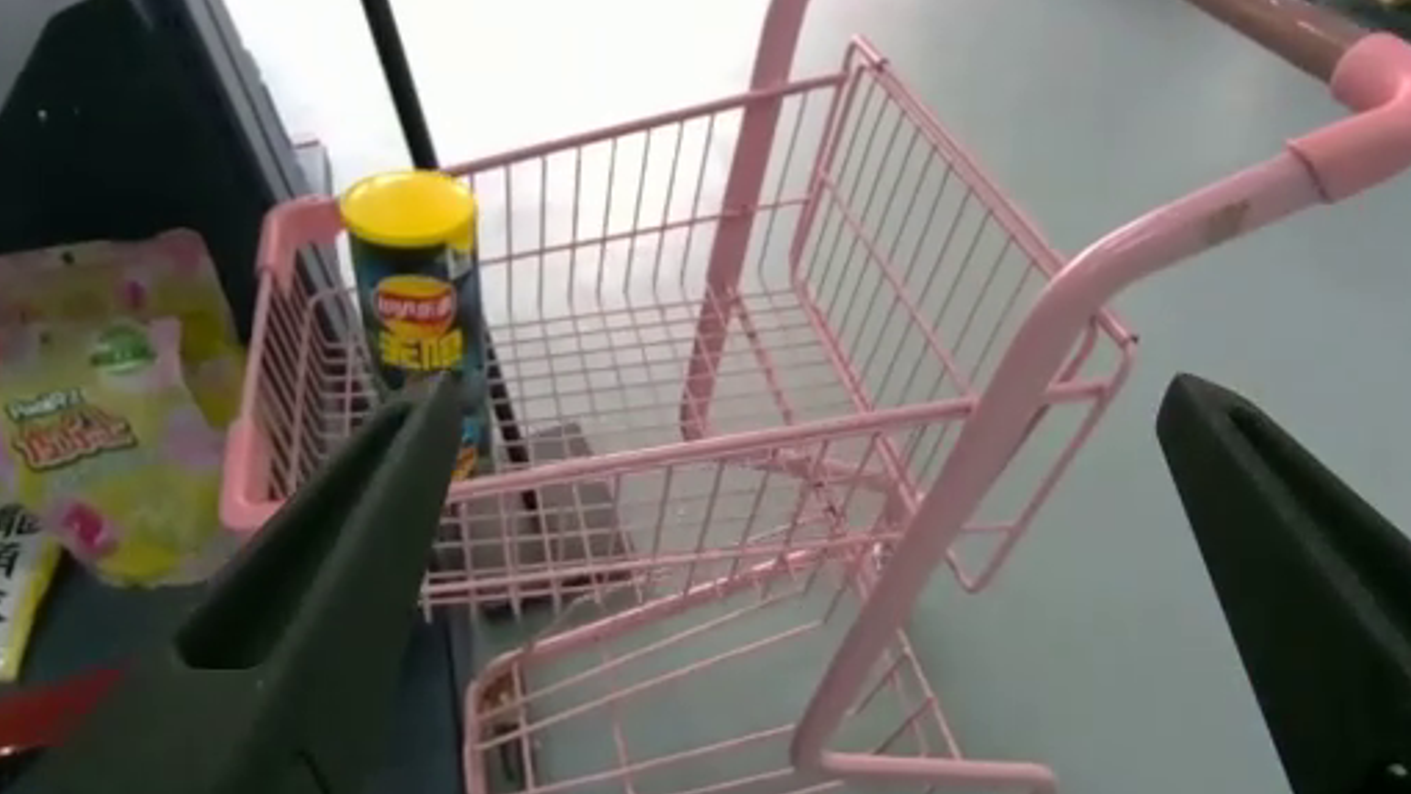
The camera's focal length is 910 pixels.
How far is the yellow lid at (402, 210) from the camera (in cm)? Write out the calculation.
True span ≈ 6.6 cm
Opposite edges: (341, 210), (474, 210)
Span in pixels = 474 − 341 = 133 px
Distance = focal length × true span ÷ span in pixels = 910 × 6.6 ÷ 133 = 45.2 cm
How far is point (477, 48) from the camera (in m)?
2.451
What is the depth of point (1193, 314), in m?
1.678
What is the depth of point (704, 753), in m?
1.055
